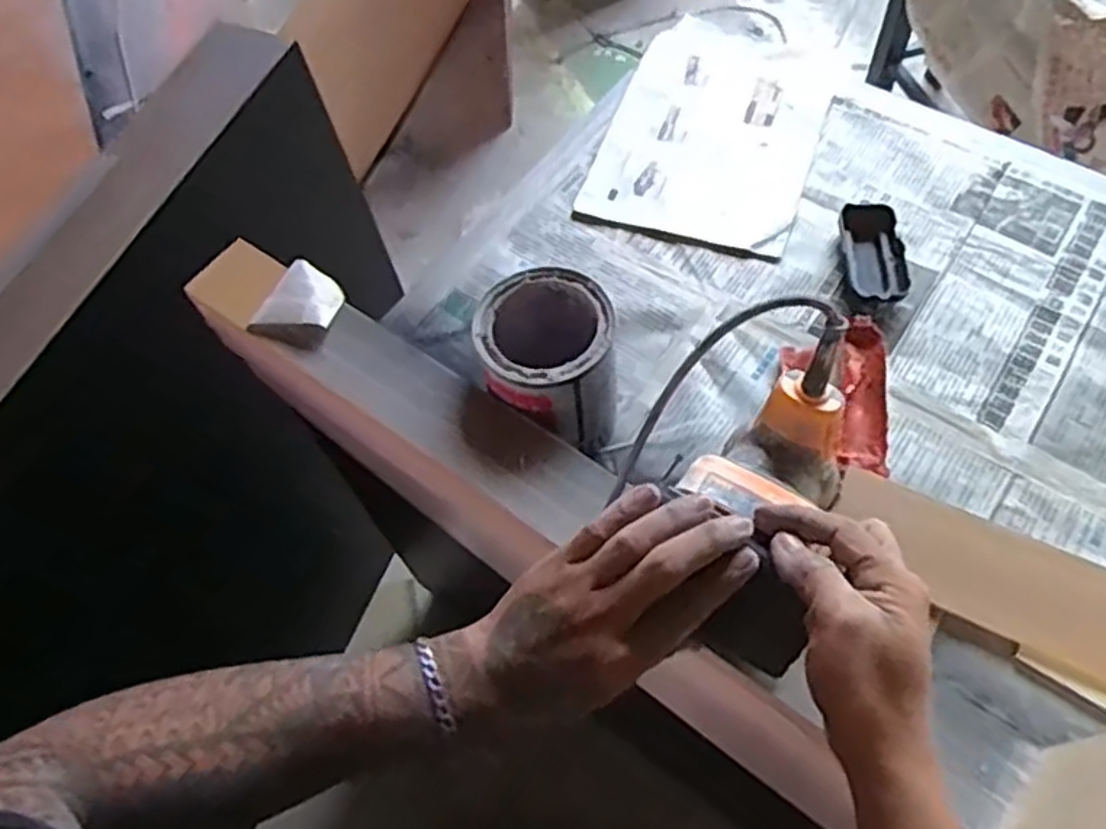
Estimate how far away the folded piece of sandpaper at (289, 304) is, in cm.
68.3
